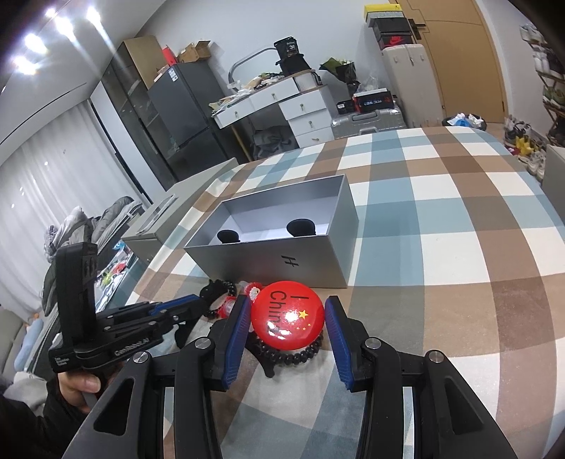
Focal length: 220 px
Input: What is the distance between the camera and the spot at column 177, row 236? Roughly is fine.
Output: 18 in
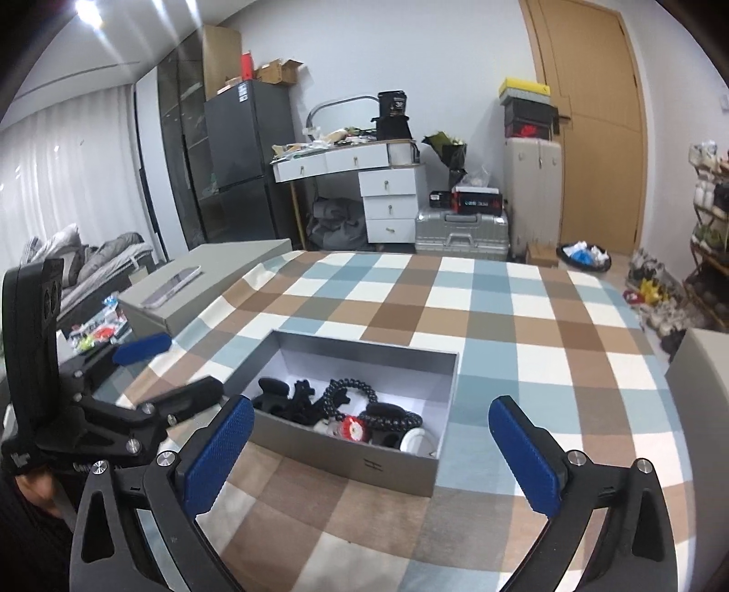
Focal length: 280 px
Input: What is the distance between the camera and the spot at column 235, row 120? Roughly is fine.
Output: 58 in
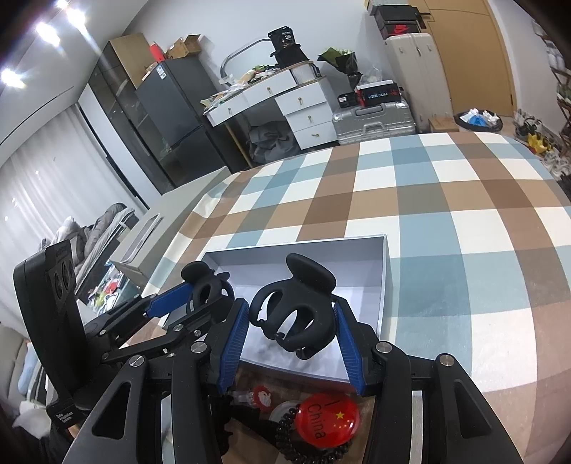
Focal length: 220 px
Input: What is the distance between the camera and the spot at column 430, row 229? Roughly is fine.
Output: 8 in
